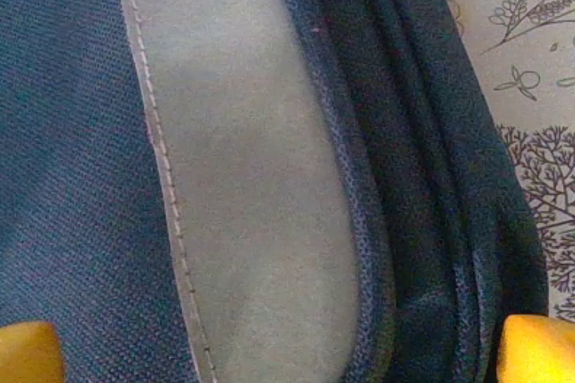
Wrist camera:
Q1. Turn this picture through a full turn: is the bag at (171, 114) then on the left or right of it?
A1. left

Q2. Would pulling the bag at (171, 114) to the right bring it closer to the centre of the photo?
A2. yes

